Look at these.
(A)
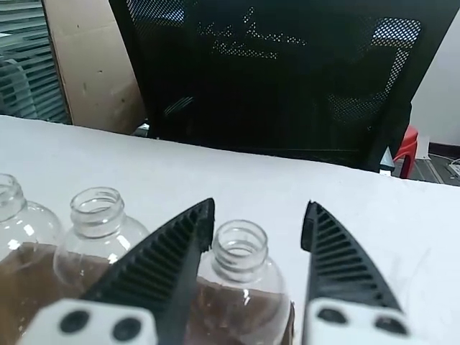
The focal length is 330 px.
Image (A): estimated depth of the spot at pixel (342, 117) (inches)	19.3
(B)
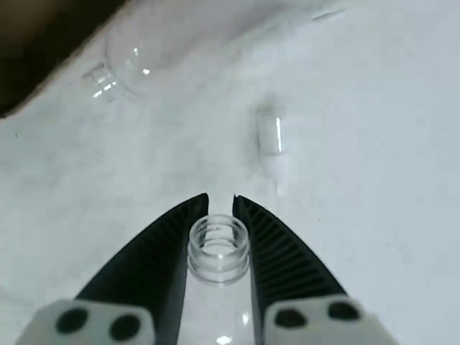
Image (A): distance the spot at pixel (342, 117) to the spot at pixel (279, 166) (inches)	6.0
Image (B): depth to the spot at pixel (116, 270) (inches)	3.7
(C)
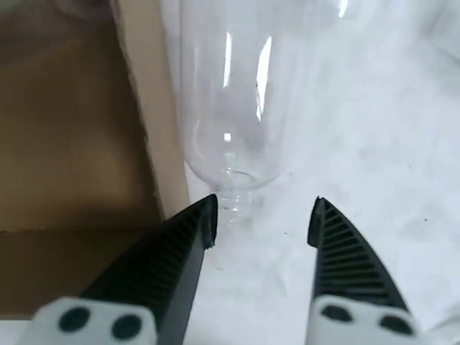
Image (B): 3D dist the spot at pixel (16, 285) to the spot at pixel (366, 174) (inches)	10.7
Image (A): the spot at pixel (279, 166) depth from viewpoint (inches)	16.2
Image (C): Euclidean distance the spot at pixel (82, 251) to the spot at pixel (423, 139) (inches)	6.6
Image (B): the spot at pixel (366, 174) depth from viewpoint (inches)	10.1
